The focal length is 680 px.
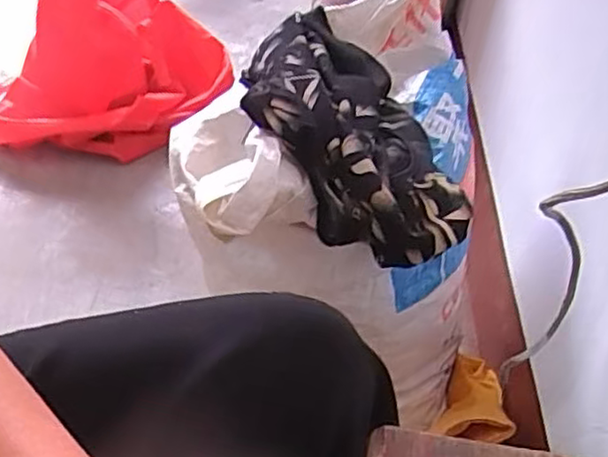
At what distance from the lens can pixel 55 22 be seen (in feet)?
4.454

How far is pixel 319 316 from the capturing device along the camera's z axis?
43.2cm

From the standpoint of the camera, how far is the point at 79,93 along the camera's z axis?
1378 millimetres

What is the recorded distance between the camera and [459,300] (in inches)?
33.50

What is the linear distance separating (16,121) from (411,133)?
0.903 metres

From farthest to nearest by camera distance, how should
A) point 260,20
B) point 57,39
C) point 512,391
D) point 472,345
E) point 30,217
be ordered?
point 260,20
point 57,39
point 30,217
point 472,345
point 512,391

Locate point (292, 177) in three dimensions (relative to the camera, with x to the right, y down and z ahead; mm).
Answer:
(-11, -46, 625)

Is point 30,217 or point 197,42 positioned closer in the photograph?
point 30,217

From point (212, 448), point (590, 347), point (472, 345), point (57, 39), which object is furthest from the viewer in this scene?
point (57, 39)

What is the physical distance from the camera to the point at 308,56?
74.8 centimetres

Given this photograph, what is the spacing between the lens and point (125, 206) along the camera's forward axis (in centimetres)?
125.8

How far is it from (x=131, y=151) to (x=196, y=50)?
0.275m

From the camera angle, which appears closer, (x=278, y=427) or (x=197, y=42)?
(x=278, y=427)

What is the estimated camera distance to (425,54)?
826 mm

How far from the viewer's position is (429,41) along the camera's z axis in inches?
32.69

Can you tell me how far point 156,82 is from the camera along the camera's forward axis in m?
1.372

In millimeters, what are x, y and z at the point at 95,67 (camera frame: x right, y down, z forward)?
(-413, -317, 1353)

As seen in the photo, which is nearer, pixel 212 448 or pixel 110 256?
pixel 212 448

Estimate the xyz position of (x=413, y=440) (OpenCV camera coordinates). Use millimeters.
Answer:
(67, 130, 414)

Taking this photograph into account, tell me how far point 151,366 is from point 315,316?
108 mm

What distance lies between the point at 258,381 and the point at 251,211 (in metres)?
0.204

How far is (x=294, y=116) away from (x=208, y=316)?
27.8 centimetres

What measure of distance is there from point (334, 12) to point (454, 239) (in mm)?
381
